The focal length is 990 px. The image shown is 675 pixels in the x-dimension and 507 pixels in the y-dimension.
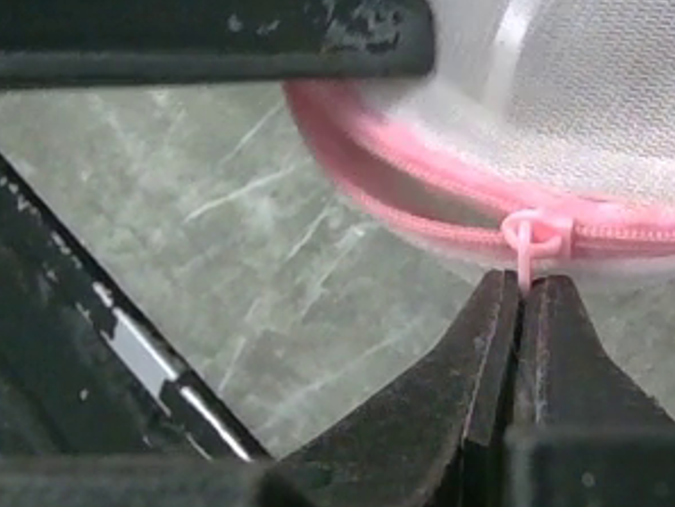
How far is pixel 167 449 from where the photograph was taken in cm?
31.1

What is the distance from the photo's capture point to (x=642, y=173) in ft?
0.453

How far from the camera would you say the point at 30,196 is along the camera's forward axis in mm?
373

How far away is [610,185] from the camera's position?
0.139 meters

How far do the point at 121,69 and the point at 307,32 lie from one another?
0.087ft

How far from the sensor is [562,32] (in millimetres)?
139

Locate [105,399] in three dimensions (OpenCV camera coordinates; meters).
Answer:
(-0.067, 0.043, 0.328)

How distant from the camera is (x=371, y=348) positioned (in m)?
0.281

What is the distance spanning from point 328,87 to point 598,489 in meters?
0.132

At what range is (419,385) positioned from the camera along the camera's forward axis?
0.101 meters

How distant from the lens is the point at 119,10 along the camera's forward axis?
0.472 feet

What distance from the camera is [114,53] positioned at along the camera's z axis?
142mm

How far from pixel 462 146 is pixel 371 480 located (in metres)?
0.082

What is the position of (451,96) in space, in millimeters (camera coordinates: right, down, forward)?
(17, -24, 149)

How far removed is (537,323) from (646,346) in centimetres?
13.1

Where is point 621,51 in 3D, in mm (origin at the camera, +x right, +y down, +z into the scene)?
(41, -29, 137)

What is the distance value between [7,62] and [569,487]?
118 mm

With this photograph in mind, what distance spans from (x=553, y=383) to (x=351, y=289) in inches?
7.63
